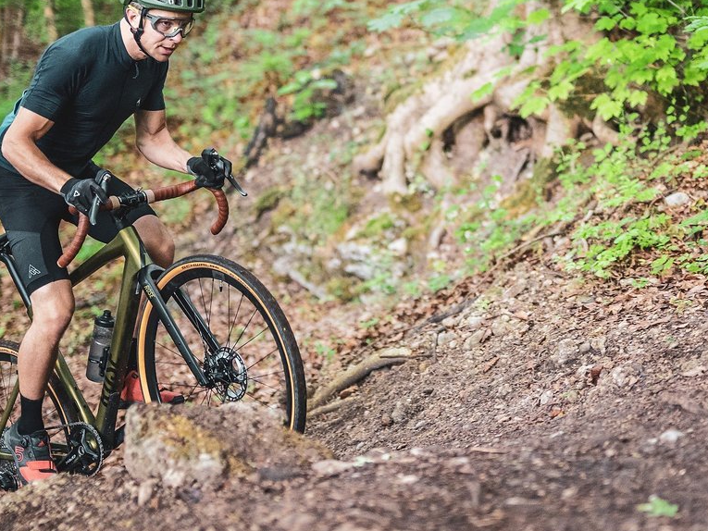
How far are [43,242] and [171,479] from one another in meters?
1.56

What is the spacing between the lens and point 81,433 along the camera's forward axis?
13.0 ft

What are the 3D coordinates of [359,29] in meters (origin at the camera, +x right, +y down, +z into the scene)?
(0.08, -3.70, 11.22)

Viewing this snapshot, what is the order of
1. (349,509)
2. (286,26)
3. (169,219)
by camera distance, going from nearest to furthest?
1. (349,509)
2. (169,219)
3. (286,26)

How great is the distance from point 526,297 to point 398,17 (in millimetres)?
3345

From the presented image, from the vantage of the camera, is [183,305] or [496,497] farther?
[183,305]

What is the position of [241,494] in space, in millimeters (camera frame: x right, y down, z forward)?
(-437, 883, 2787)

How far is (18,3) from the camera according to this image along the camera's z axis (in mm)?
12845

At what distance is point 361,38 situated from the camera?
1090 cm

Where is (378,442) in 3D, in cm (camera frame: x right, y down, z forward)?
(14, 104, 427)

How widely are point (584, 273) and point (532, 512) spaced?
2.87 meters

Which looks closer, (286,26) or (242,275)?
(242,275)

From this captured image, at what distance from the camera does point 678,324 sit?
4.05 metres

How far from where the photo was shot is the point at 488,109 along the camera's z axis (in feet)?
23.2

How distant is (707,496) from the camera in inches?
98.3

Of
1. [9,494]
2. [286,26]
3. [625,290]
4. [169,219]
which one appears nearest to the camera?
[9,494]

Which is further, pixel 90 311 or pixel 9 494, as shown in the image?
pixel 90 311

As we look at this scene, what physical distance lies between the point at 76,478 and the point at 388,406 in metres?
2.08

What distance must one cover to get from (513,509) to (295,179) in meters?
6.85

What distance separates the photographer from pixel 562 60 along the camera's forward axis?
6.43 metres

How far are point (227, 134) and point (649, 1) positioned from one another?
6724 millimetres

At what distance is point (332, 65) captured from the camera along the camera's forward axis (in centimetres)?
1011

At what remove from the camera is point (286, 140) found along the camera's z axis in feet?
31.5
